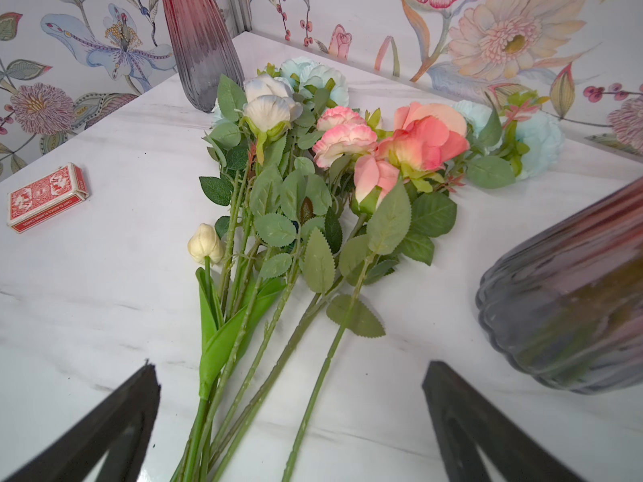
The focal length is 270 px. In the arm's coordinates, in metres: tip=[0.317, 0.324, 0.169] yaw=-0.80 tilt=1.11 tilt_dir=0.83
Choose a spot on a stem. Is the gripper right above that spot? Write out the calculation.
Stem: pixel (348, 315)
Spot straight below the gripper: (311, 419)
Gap right in the picture ≈ 0.036 m
Gap up in the picture ≈ 0.070 m
Picture right, in the arm's axes = (cos(yaw), sin(yaw)) = (cos(-0.80), sin(-0.80)) = (0.697, -0.717)
Picture up, in the arm's axes = (-sin(yaw), cos(yaw)) = (0.717, 0.697)
Move = gap right × picture right + gap up × picture up = 0.036 × (0.697, -0.717) + 0.070 × (0.717, 0.697) = (0.075, 0.023) m
Goal = tip + move = (0.317, 0.324) + (0.075, 0.023) = (0.392, 0.347) m
Length of the move = √(0.075² + 0.023²) = 0.078 m
Lined up (within 0.02 m)? 0.078 ≥ 0.02, so no
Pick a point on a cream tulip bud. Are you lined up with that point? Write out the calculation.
Cream tulip bud: pixel (203, 245)
Spot straight below the gripper: (311, 419)
Gap right in the picture ≈ -0.105 m
Gap up in the picture ≈ 0.139 m
Picture right, in the arm's axes = (cos(yaw), sin(yaw)) = (cos(-0.80), sin(-0.80)) = (0.697, -0.717)
Picture up, in the arm's axes = (-sin(yaw), cos(yaw)) = (0.717, 0.697)
Move = gap right × picture right + gap up × picture up = -0.105 × (0.697, -0.717) + 0.139 × (0.717, 0.697) = (0.026, 0.172) m
Goal = tip + move = (0.317, 0.324) + (0.026, 0.172) = (0.343, 0.496) m
Length of the move = √(0.026² + 0.172²) = 0.174 m
Lined up (within 0.02 m)? 0.174 ≥ 0.02, so no
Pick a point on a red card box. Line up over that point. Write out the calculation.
Red card box: pixel (59, 191)
Spot straight below the gripper: (311, 419)
Gap right in the picture ≈ -0.337 m
Gap up in the picture ≈ 0.244 m
Picture right, in the arm's axes = (cos(yaw), sin(yaw)) = (cos(-0.80), sin(-0.80)) = (0.697, -0.717)
Picture up, in the arm's axes = (-sin(yaw), cos(yaw)) = (0.717, 0.697)
Move = gap right × picture right + gap up × picture up = -0.337 × (0.697, -0.717) + 0.244 × (0.717, 0.697) = (-0.060, 0.412) m
Goal = tip + move = (0.317, 0.324) + (-0.060, 0.412) = (0.257, 0.736) m
Length of the move = √((-0.060)² + 0.412²) = 0.416 m
Lined up to begin with (within 0.02 m)? 0.416 ≥ 0.02, so no
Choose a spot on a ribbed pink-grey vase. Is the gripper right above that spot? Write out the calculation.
Ribbed pink-grey vase: pixel (203, 49)
Spot straight below the gripper: (311, 419)
Gap right in the picture ≈ -0.133 m
Gap up in the picture ≈ 0.409 m
Picture right, in the arm's axes = (cos(yaw), sin(yaw)) = (cos(-0.80), sin(-0.80)) = (0.697, -0.717)
Picture up, in the arm's axes = (-sin(yaw), cos(yaw)) = (0.717, 0.697)
Move = gap right × picture right + gap up × picture up = -0.133 × (0.697, -0.717) + 0.409 × (0.717, 0.697) = (0.201, 0.380) m
Goal = tip + move = (0.317, 0.324) + (0.201, 0.380) = (0.518, 0.704) m
Length of the move = √(0.201² + 0.380²) = 0.430 m
Lined up (within 0.02 m)? 0.430 ≥ 0.02, so no
